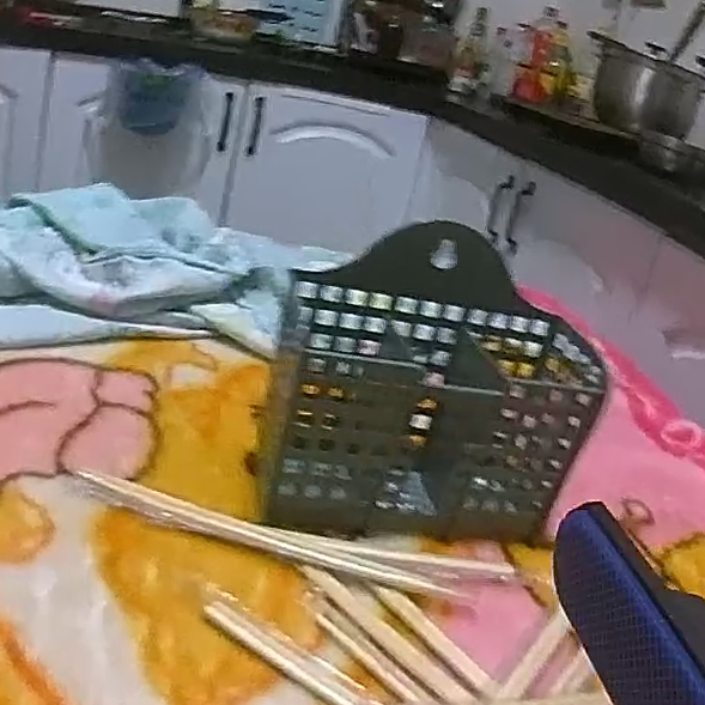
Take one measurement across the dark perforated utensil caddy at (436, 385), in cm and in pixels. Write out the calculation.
True size: about 17.2 cm
Edge pixels: (419, 531), (455, 224)
Size in pixels = sqrt((455 - 419)^2 + (531 - 224)^2) = 309 px
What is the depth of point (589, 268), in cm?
95.6
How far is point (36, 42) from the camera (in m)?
1.386
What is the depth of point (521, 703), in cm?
26.2
